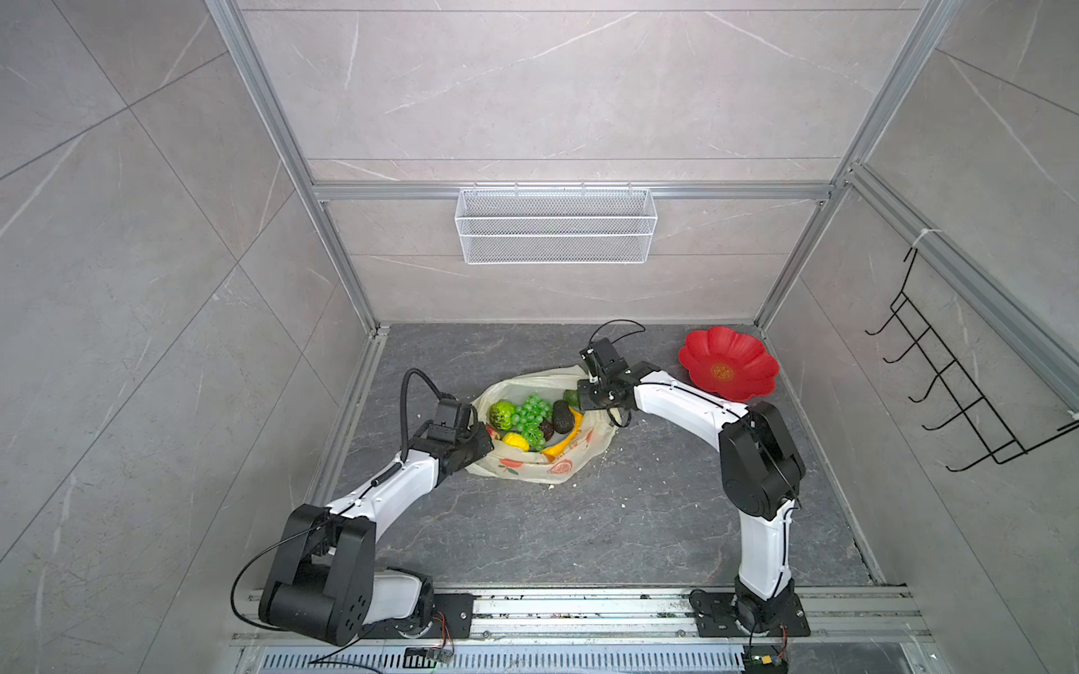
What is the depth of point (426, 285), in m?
1.16
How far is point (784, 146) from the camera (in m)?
0.88
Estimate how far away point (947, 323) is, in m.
0.71
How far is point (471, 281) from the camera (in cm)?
115.6
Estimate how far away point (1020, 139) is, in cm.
59.7
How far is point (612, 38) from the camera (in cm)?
72.8
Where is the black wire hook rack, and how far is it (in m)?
(1003, 445), 0.589 m
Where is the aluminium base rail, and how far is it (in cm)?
(459, 632), 72.9 cm
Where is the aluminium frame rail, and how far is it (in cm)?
(227, 13), 68.4 cm
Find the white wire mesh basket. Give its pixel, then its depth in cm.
(487, 233), 95.5 cm
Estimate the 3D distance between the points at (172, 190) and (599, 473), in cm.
90.9
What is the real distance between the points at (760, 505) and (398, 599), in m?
0.52
